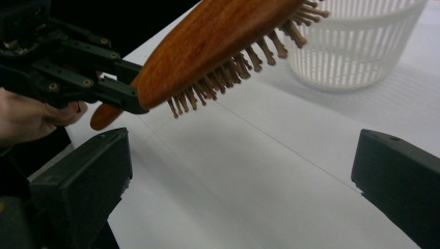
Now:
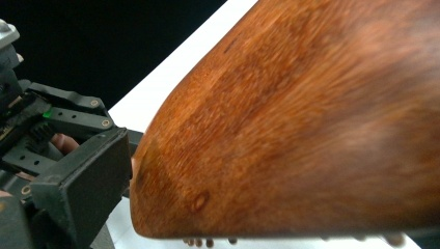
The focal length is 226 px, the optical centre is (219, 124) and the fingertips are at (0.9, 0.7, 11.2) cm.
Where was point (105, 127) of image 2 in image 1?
[113, 58]
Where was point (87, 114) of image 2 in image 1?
[98, 47]
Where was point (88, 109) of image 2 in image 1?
[99, 45]
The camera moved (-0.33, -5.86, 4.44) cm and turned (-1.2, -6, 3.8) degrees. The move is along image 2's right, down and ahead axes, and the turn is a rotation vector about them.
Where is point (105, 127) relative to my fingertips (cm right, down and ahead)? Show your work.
Match in image 1: (113, 58)
Lens distortion: small
Corrected for the turn = (113, 58) rotated by (1.2, 6, -3.8) degrees = (136, 62)
Disparity in y = 62 - 127 = -65 px
Pixels from centre = 62 - 124 = -62 px
Depth = (focal length * move down - pixels from centre * move ahead) / disparity = (226 * (-5.86) - (-62) * 4.44) / (-65) = (-1324.36 - (-275.28)) / (-65) = -1049.08 / (-65) = 16.1 cm
Right of the camera = (x - centre x) * depth / focal length = (105 - 219) * 16.1 / 226 = -8.1 cm
Down from the camera = (y - centre y) * depth / focal length = (127 - 124) * 16.1 / 226 = 0.2 cm
From the fingertips = (right, down, depth) - fingertips = (-8.1, 0.2, 16.1) - (0.9, 0.7, 11.2) = (-9.0, -0.5, 4.9) cm
Between the fingers? no
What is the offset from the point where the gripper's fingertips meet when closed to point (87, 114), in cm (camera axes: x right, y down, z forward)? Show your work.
Match in image 1: (98, 47)
Lens distortion: small
Corrected for the turn = (98, 47) rotated by (1.2, 6, -3.8) degrees = (122, 53)
Disparity in y = 53 - 114 = -61 px
Pixels from centre = 53 - 124 = -71 px
Depth = (focal length * move down - pixels from centre * move ahead) / disparity = (226 * (-5.86) - (-71) * 4.44) / (-61) = (-1324.36 - (-315.24)) / (-61) = -1009.12 / (-61) = 16.5 cm
Right of the camera = (x - centre x) * depth / focal length = (87 - 219) * 16.5 / 226 = -9.6 cm
Down from the camera = (y - centre y) * depth / focal length = (114 - 124) * 16.5 / 226 = -0.7 cm
From the fingertips = (right, down, depth) - fingertips = (-9.6, -0.7, 16.5) - (0.9, 0.7, 11.2) = (-10.5, -1.4, 5.3) cm
Between the fingers? no
